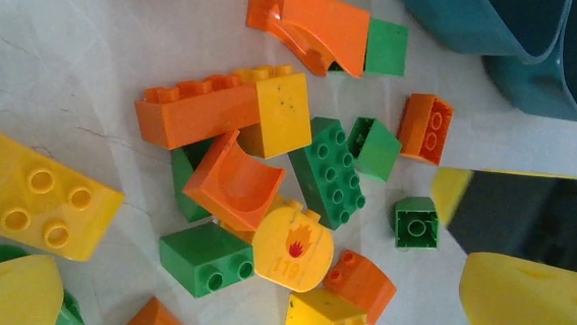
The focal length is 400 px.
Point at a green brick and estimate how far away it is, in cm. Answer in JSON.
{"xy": [415, 214], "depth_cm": 30.9}
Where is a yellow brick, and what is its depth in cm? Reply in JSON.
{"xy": [10, 192], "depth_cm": 14.3}
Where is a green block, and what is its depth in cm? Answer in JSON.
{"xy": [205, 258], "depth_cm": 17.8}
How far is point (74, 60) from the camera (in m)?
0.170
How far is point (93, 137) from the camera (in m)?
0.177
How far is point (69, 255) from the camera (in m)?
0.158
